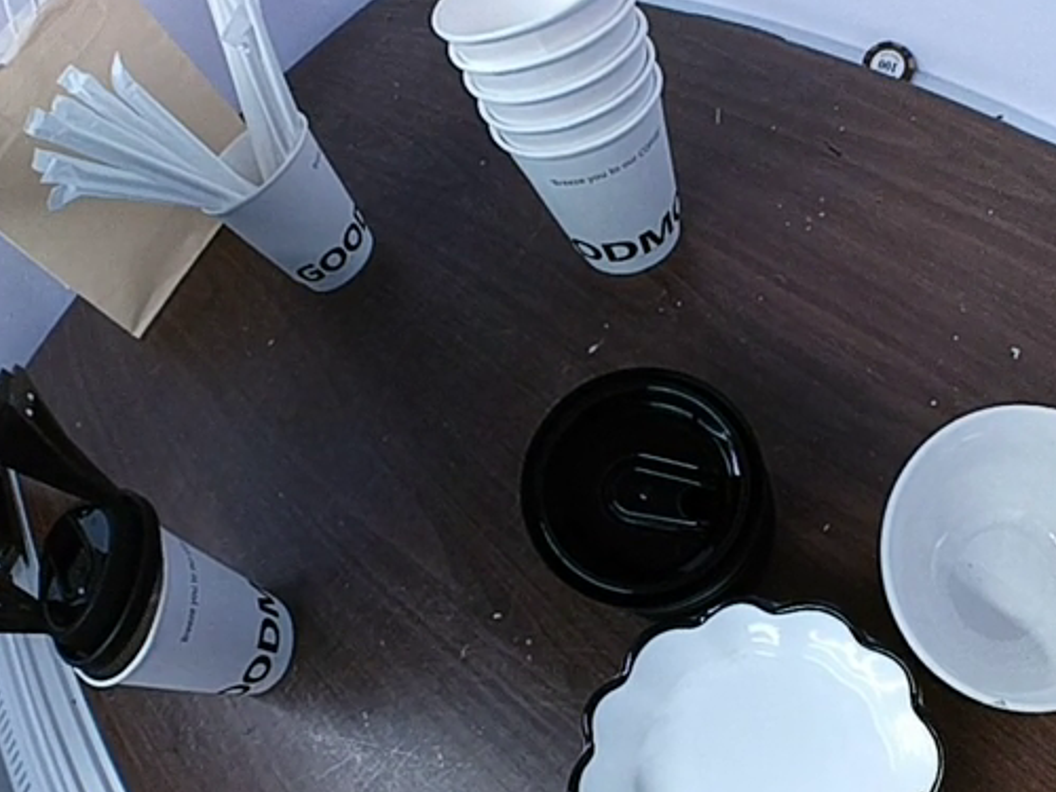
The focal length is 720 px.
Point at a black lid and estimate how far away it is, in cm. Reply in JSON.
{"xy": [647, 495], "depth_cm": 27.4}
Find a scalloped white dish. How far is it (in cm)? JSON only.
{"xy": [761, 746], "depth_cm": 27.7}
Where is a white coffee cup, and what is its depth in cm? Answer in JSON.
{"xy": [300, 218], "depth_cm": 40.5}
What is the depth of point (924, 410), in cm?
32.6
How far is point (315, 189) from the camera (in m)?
0.402
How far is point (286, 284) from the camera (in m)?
0.491
